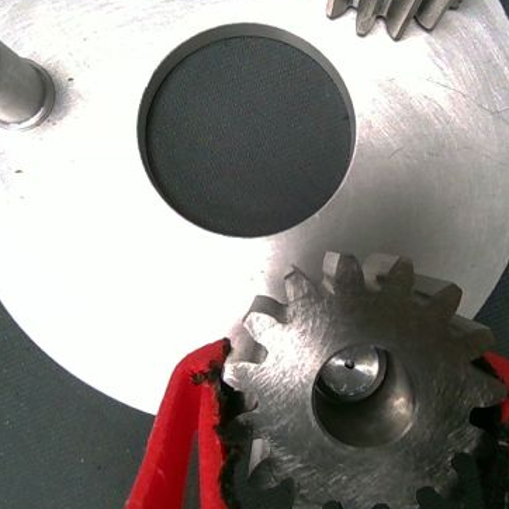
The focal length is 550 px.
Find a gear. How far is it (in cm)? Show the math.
Pixel: (362, 383)
Opposite edges: (253, 338), (466, 453)
Apparent size = √((466 - 253)² + (453 - 338)²) = 242 px
True size ≈ 3.4 cm
Depth = focal length · true size / apparent size = 550 · 3.4 / 242 = 7.7 cm
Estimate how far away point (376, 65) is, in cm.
12.6
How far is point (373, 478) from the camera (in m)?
0.076
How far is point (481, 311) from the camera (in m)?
0.132
